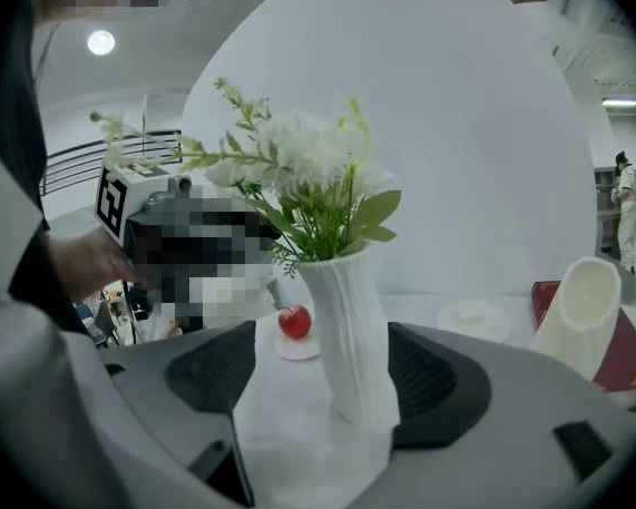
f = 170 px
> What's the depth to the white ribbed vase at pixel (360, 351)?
Approx. 15.4 centimetres
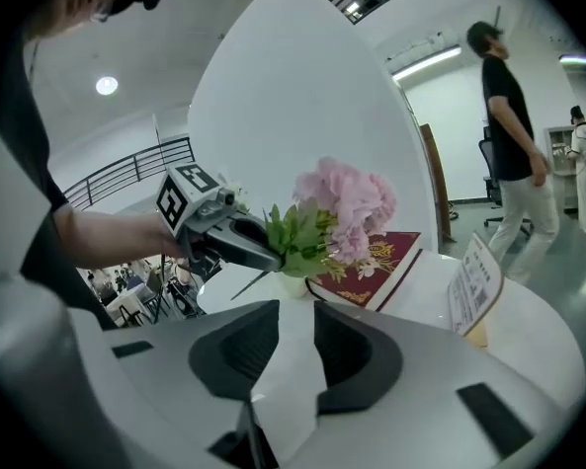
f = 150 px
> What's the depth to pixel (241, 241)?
Approx. 18.1 centimetres
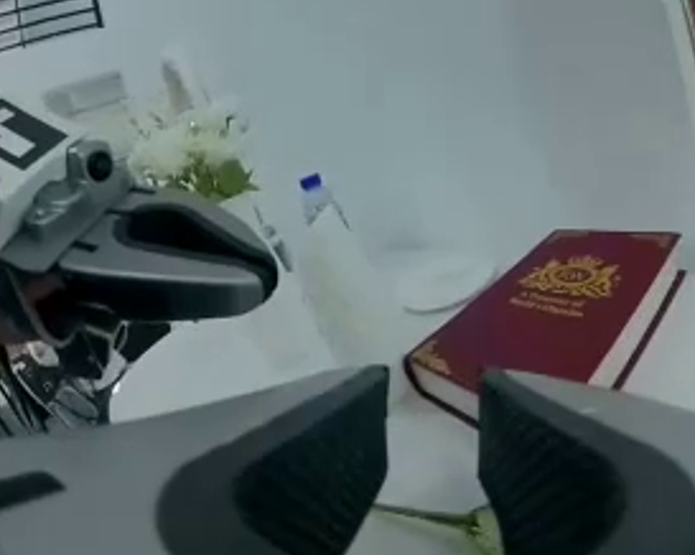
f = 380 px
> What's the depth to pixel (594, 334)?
Approx. 27.6 centimetres
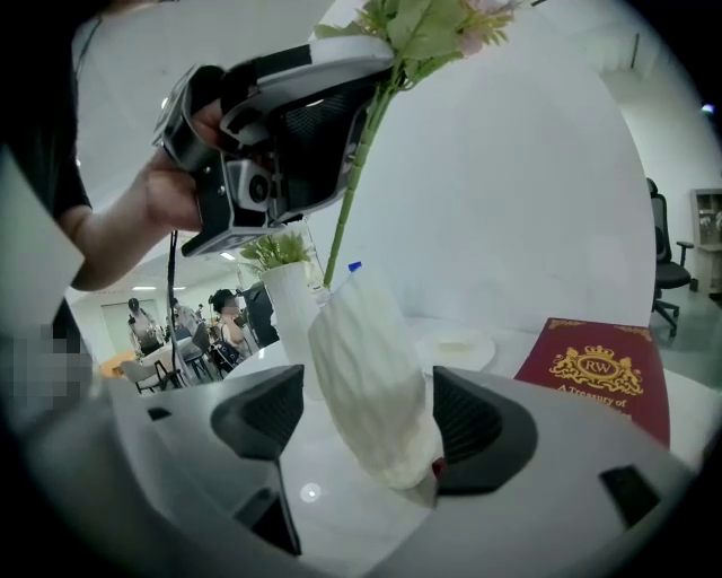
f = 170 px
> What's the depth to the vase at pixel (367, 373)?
Approx. 7.6 centimetres
